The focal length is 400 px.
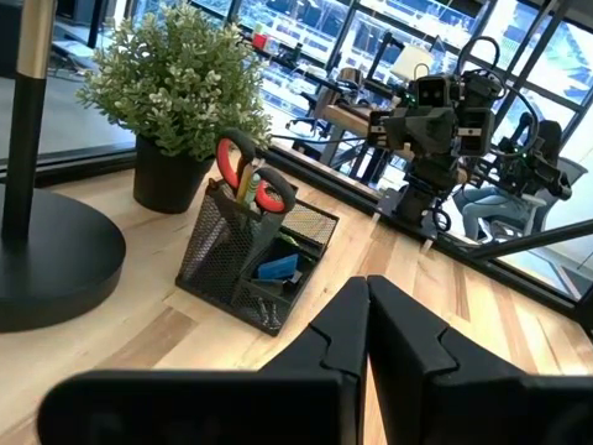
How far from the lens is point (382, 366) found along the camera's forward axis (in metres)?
0.085

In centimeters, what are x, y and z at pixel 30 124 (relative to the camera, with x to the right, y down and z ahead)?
(-17.0, -6.3, 27.2)

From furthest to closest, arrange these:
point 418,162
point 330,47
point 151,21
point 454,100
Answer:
point 330,47
point 418,162
point 454,100
point 151,21

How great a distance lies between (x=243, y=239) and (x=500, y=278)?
1.864 ft

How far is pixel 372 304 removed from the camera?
0.087m

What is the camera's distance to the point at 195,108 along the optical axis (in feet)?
1.235

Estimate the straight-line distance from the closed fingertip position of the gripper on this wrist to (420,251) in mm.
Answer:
621

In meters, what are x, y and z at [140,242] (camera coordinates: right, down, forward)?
(-0.154, 0.020, 0.411)

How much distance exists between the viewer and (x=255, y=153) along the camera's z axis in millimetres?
306

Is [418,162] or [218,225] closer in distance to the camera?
[218,225]

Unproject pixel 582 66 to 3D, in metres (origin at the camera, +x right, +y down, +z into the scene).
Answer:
(3.394, -1.859, 4.429)

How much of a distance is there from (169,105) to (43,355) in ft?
0.717

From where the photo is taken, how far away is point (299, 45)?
4.824 m

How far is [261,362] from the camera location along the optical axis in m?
0.326

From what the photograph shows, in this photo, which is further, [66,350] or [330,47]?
[330,47]

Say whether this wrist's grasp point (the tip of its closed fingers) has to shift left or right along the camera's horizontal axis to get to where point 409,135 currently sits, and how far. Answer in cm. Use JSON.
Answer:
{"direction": "right", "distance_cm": 14.2}

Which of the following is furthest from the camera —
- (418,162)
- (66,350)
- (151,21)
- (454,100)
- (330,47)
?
(330,47)

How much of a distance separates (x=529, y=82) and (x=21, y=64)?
5.662 meters

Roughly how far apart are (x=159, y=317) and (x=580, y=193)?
5.535m

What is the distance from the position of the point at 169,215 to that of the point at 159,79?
160 millimetres

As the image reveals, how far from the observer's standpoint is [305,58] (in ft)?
15.905

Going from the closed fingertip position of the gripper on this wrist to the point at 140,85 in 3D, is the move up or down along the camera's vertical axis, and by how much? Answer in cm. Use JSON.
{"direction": "up", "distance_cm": 14.3}

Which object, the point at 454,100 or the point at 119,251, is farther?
the point at 454,100

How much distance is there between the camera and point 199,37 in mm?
379

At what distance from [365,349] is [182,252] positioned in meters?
0.377

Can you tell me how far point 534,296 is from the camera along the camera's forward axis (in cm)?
70.3

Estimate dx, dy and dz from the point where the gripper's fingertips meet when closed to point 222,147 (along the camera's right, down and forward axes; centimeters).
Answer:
(-7.7, -7.9, 21.4)
